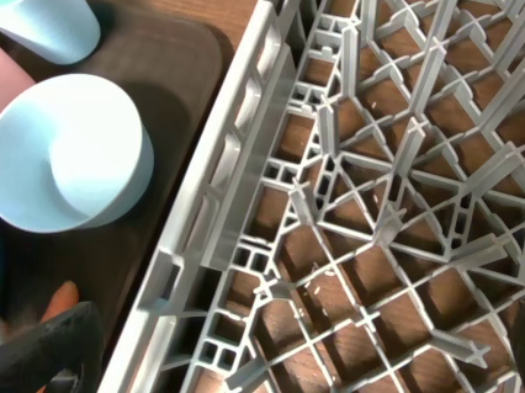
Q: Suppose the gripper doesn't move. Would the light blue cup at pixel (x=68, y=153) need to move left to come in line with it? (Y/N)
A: N
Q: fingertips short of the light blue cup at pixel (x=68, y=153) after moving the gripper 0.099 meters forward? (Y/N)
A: Y
